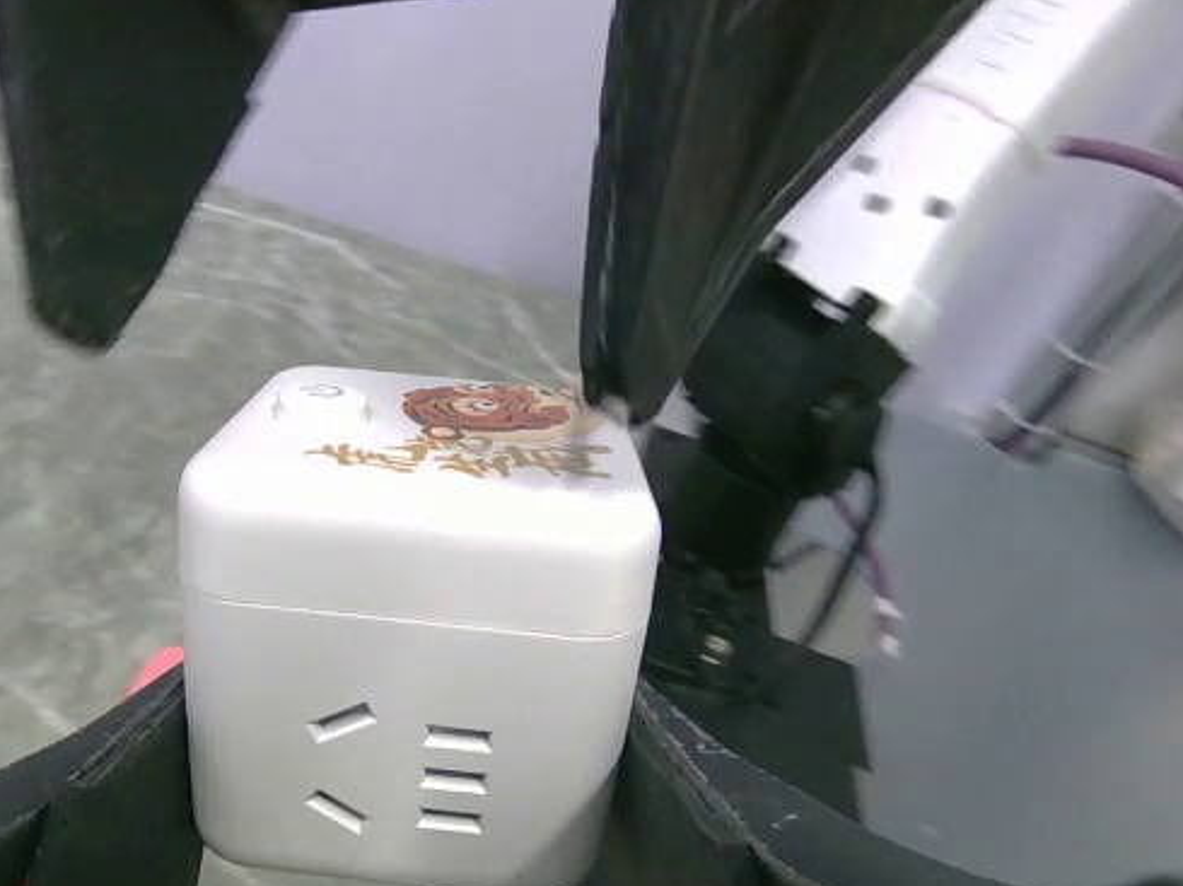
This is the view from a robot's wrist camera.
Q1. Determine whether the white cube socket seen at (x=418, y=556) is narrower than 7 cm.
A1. yes

